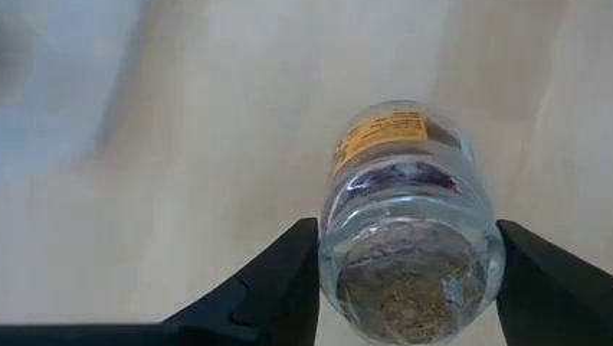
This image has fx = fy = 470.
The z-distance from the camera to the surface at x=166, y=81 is 19 centimeters.
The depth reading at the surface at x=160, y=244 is 19 centimeters.
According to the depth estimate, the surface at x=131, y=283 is 19 centimeters from the camera.
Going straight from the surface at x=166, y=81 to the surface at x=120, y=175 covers 4 centimeters.
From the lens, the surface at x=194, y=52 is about 19 centimeters away.
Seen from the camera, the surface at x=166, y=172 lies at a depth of 19 centimeters.
